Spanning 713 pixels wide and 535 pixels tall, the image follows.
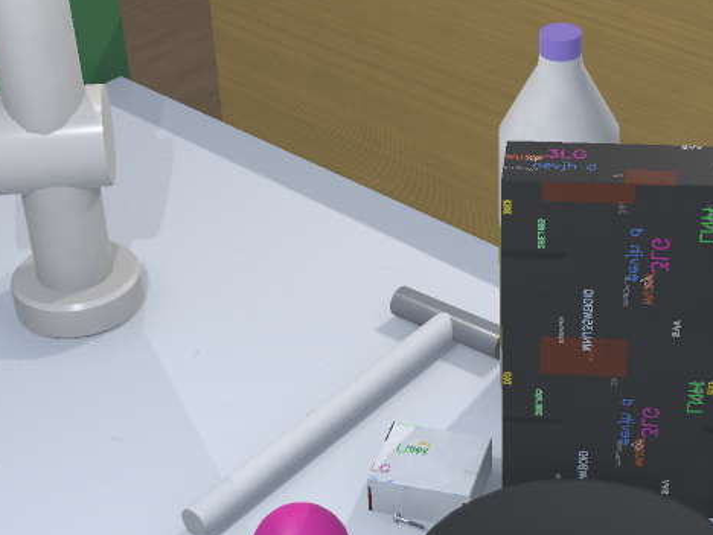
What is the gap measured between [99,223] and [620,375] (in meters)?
0.50

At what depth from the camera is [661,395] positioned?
1109 millimetres

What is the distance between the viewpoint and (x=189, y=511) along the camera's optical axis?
116.4 cm

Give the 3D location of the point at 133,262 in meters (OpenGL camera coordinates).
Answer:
(-0.197, 0.004, -1.424)

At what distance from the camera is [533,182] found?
103.1 cm

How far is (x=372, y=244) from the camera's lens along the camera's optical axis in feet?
4.90

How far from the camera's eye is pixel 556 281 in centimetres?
107.0

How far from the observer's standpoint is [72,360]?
1366 millimetres

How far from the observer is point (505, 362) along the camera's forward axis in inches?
43.84

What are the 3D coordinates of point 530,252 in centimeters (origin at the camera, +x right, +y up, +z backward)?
(11.5, 1.0, -106.1)

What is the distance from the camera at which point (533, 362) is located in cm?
111.0

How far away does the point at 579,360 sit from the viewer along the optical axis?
1.10 m

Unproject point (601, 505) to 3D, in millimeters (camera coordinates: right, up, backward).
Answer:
(172, -167, -1136)

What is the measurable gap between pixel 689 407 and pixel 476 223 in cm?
64.2
